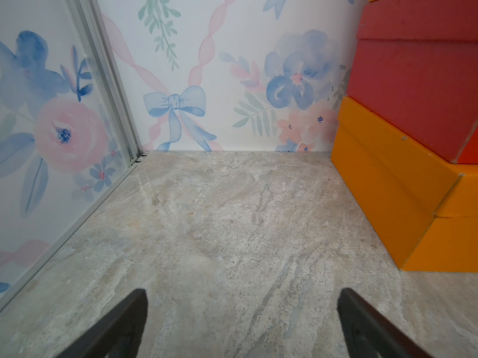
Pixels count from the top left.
tool tip to the orange box at [450, 217] - 19.7 centimetres.
